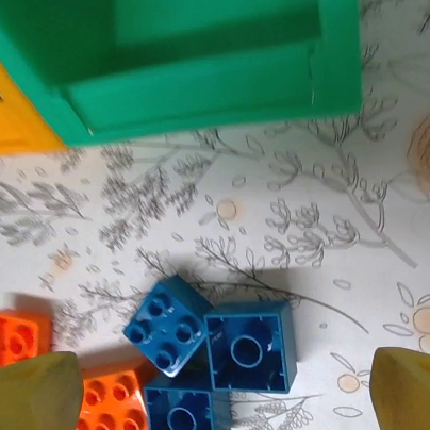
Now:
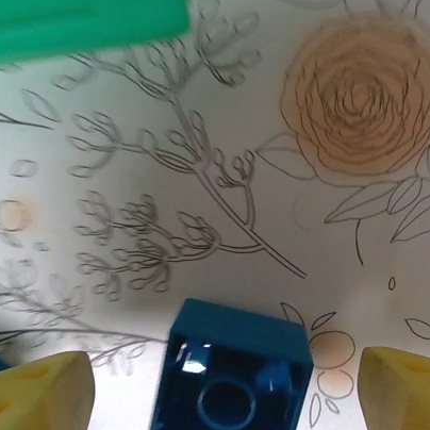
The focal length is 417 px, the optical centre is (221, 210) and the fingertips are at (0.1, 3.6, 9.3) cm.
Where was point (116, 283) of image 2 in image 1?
[287, 258]
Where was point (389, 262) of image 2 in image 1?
out of view
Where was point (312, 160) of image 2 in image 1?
[426, 190]
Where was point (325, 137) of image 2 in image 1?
out of view
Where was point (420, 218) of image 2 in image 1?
out of view
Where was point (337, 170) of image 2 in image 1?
out of view
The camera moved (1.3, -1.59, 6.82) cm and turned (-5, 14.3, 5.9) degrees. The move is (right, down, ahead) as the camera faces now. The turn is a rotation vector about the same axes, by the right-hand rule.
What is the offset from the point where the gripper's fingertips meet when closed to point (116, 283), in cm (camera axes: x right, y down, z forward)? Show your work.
Match in image 1: (287, 258)
Lens distortion: small
Corrected for the turn = (287, 258) rotated by (5, -14.3, -5.9) degrees = (185, 219)
Parallax in x = 185 − 116 = 69 px
Pixels from centre = 185 − 221 = -36 px
Depth = (focal length × move right − pixels from centre × move ahead) / parallax = (417 × 1.3 − (-36) × 6.82) / 69 = (542.1 − (-245.52)) / 69 = 787.62 / 69 = 11.4 cm
Right of the camera = (x − centre x) × depth / focal length = (116 − 221) × 11.4 / 417 = -2.9 cm
Down from the camera = (y − centre y) × depth / focal length = (283 − 210) × 11.4 / 417 = 2.0 cm
From the fingertips = (right, down, depth) − fingertips = (-2.9, 2.0, 11.4) − (0.1, 3.6, 9.3) = (-3.0, -1.6, 2.1) cm
Between the fingers? no
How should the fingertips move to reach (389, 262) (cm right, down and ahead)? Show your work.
Match in image 1: out of view, so can't triangulate
Depth by eye ≈ 10.6 cm
Right of the camera = (x − centre x) × depth / focal length = (389 − 221) × 10.6 / 417 = 4.3 cm
Down from the camera = (y − centre y) × depth / focal length = (262 − 210) × 10.6 / 417 = 1.3 cm
From the fingertips = (right, down, depth) − fingertips = (4.3, 1.3, 10.6) − (0.1, 3.6, 9.3) = (4.2, -2.3, 1.3) cm
Between the fingers? no
